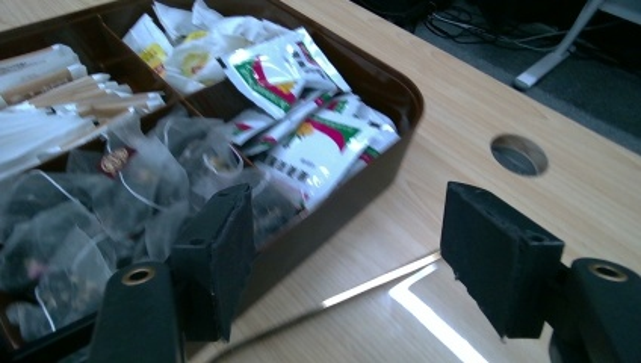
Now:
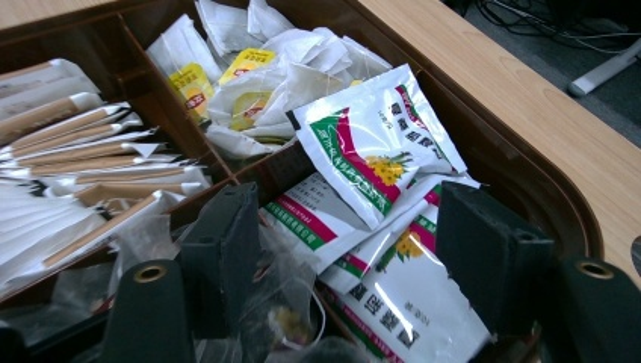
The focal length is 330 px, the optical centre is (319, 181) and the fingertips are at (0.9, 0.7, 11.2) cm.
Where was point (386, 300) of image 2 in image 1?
[289, 161]
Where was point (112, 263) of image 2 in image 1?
[104, 147]
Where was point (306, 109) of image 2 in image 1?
[229, 55]
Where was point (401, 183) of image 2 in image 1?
[294, 91]
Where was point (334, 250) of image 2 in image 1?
[251, 134]
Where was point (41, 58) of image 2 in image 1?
[45, 46]
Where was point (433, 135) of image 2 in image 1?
[325, 70]
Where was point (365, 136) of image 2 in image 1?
[273, 71]
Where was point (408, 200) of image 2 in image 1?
[301, 102]
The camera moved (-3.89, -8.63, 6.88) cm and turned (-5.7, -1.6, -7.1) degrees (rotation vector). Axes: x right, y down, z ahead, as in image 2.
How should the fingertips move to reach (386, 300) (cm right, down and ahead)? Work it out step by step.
Same point in image 1: (289, 161)
Lens distortion: small
With the camera's turn undone = (289, 161) rotated by (5.7, 1.6, 7.1) degrees = (303, 125)
Parallax in y = 125 − 300 = -175 px
Pixels from centre = 125 − 181 = -56 px
Depth = (focal length × move down − pixels from centre × move ahead) / parallax = (330 × (-8.63) − (-56) × 6.88) / (-175) = (-2847.9 − (-385.28)) / (-175) = -2462.62 / (-175) = 14.1 cm
Right of the camera = (x − centre x) × depth / focal length = (386 − 319) × 14.1 / 330 = 2.9 cm
Down from the camera = (y − centre y) × depth / focal length = (300 − 181) × 14.1 / 330 = 5.1 cm
From the fingertips = (right, down, depth) − fingertips = (2.9, 5.1, 14.1) − (0.9, 0.7, 11.2) = (2.0, 4.4, 2.9) cm
Between the fingers? no
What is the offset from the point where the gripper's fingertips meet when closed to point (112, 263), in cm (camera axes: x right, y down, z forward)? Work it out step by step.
Same point in image 1: (104, 147)
Lens distortion: small
With the camera's turn undone = (104, 147) rotated by (5.7, 1.6, 7.1) degrees = (121, 88)
Parallax in y = 88 − 263 = -175 px
Pixels from centre = 88 − 181 = -93 px
Depth = (focal length × move down − pixels from centre × move ahead) / parallax = (330 × (-8.63) − (-93) × 6.88) / (-175) = (-2847.9 − (-639.84)) / (-175) = -2208.06 / (-175) = 12.6 cm
Right of the camera = (x − centre x) × depth / focal length = (112 − 319) × 12.6 / 330 = -7.9 cm
Down from the camera = (y − centre y) × depth / focal length = (263 − 181) × 12.6 / 330 = 3.1 cm
From the fingertips = (right, down, depth) − fingertips = (-7.9, 3.1, 12.6) − (0.9, 0.7, 11.2) = (-8.8, 2.4, 1.4) cm
Between the fingers? no
